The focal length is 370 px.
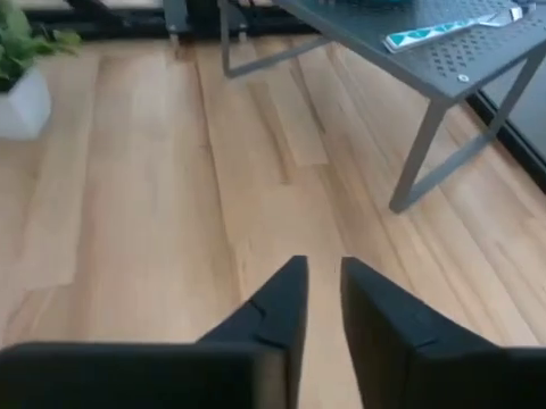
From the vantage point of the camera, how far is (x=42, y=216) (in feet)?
1.225

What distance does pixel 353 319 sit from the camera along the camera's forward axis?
0.089m

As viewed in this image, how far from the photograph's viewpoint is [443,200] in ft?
1.362

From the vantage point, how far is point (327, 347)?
1.007 ft

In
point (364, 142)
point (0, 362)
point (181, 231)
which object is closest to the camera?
point (0, 362)

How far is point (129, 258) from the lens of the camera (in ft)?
1.147

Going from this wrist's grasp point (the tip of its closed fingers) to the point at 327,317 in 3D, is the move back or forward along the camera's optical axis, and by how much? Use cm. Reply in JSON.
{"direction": "forward", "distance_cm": 21.5}

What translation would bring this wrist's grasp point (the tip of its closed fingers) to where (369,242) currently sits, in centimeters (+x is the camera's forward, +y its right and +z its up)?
(26.6, 8.2, -2.0)

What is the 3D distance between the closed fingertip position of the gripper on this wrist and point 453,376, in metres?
0.063

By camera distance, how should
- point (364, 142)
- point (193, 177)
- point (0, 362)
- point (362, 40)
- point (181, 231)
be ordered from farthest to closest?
point (364, 142)
point (193, 177)
point (181, 231)
point (362, 40)
point (0, 362)

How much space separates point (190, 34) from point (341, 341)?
19.73 inches

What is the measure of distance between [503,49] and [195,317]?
372mm

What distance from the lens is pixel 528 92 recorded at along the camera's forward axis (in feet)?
6.930

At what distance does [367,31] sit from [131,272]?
306 millimetres

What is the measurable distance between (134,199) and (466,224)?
0.358 metres

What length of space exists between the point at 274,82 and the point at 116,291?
1.171 ft

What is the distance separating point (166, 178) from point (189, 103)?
0.133 m

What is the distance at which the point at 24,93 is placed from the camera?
15.72 inches

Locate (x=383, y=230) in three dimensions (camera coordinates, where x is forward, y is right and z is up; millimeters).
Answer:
(384, 118, -27)

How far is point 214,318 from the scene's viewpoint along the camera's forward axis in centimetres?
31.8

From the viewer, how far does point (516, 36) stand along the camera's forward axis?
34.8cm

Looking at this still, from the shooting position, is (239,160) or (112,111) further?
(112,111)

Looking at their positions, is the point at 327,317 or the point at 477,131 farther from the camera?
the point at 477,131

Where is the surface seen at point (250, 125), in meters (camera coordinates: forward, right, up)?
(0.476, -0.027, 0.101)

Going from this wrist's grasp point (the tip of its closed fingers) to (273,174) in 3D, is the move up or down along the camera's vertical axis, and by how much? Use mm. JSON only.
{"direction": "up", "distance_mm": 54}

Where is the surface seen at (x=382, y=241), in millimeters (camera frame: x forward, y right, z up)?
(376, 114, -38)

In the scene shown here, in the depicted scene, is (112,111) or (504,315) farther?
(112,111)
